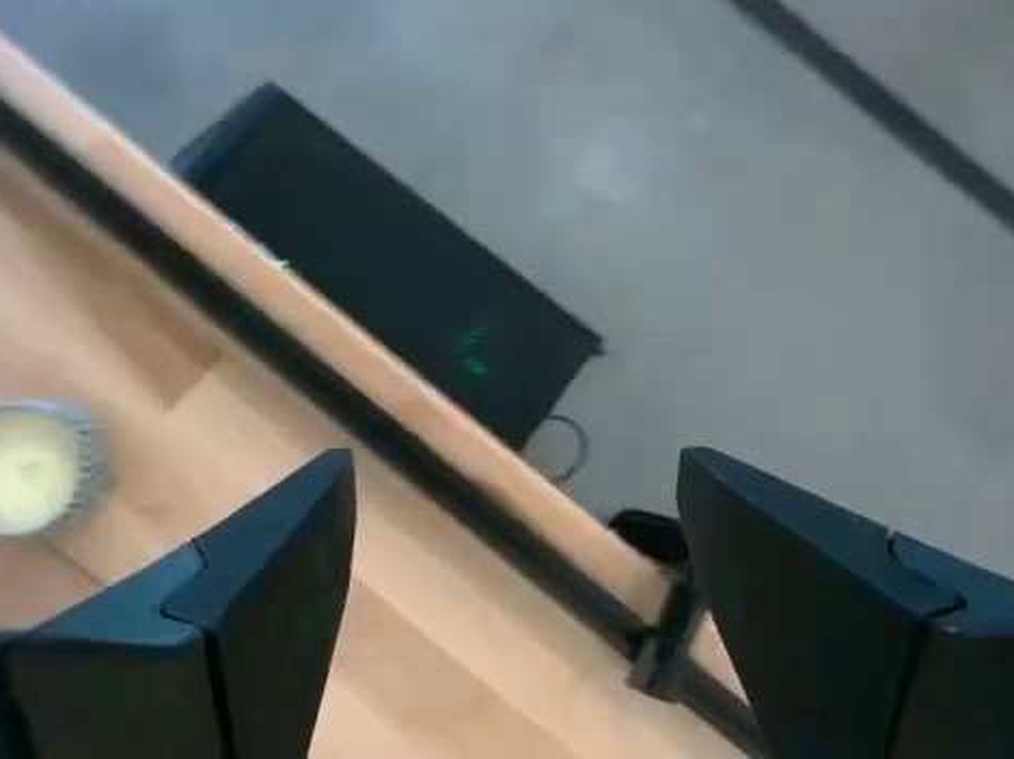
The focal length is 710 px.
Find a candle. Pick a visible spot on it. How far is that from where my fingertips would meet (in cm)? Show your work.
Where the fingertips would meet: pixel (533, 490), depth ~ 10.9 cm
Candle: pixel (26, 475), depth ~ 30.9 cm
Forward = object depth - fingertip depth = 30.9 - 10.9 = 20.0 cm
Right of the fingertips ~ -20.4 cm
Down from the fingertips ~ 2.8 cm
Distance = sqrt(forward**2 + right**2 + down**2) = sqrt(20.0**2 + (-20.4)**2 + 2.8**2) = 28.7 cm
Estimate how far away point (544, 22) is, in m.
1.380
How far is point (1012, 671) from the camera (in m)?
0.052
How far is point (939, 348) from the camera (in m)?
1.390
